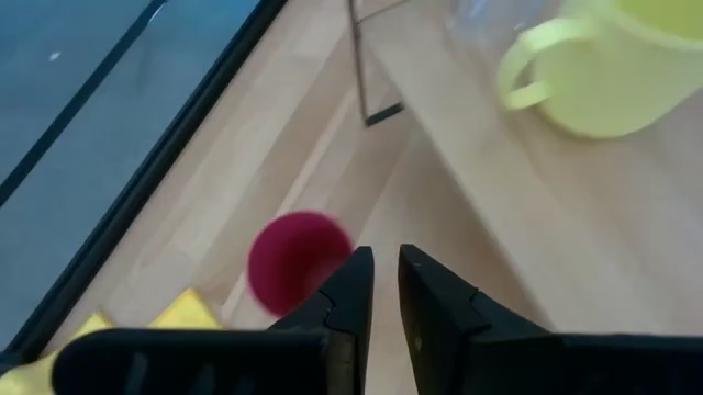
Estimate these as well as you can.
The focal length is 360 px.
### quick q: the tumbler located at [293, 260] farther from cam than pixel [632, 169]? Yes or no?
yes

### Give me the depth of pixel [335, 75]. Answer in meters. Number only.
0.452

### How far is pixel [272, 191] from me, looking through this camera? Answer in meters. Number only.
0.407

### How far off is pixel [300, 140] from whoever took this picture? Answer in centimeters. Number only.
42.5

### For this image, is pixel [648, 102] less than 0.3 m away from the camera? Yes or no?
yes

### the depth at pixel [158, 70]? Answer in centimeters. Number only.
169.5

